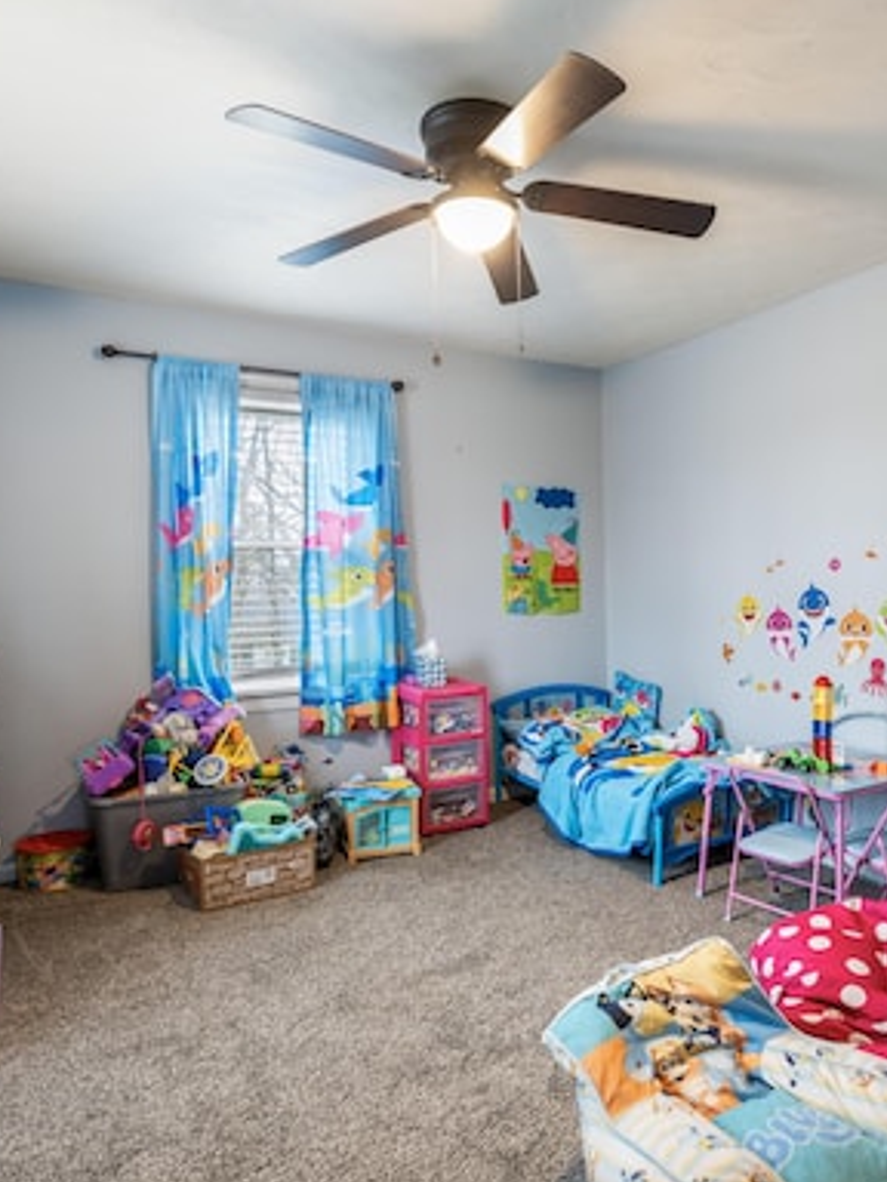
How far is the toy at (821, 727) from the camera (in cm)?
299.7
